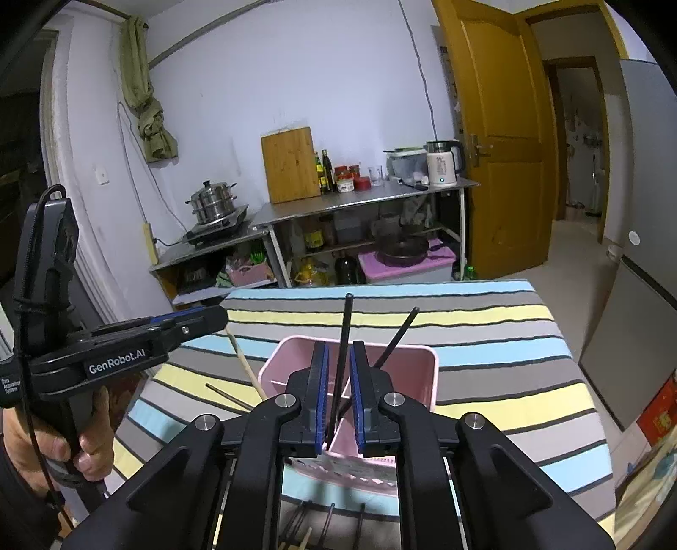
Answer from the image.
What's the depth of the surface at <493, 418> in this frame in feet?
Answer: 0.8 ft
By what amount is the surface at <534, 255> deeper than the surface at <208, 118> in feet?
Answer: 1.0 ft
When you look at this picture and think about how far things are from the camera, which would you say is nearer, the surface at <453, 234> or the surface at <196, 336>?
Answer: the surface at <196, 336>
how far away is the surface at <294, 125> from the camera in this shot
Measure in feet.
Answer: 4.4 ft
